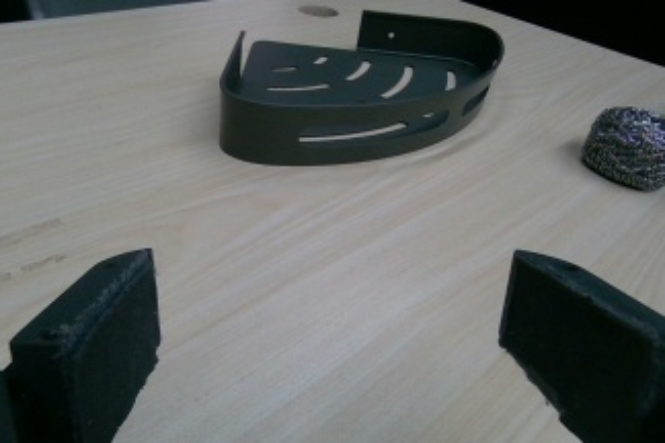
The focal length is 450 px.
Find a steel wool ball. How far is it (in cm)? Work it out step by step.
Location: (637, 144)
Opposite edges: (620, 182), (655, 113)
Apparent span = sqrt((655 - 620)**2 + (182 - 113)**2) = 77 px
True span ~ 4.8 cm
Depth = focal length * true span / apparent span = 450 * 4.8 / 77 = 28.1 cm
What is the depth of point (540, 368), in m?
0.088
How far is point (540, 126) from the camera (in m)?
0.358
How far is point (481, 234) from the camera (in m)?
0.250
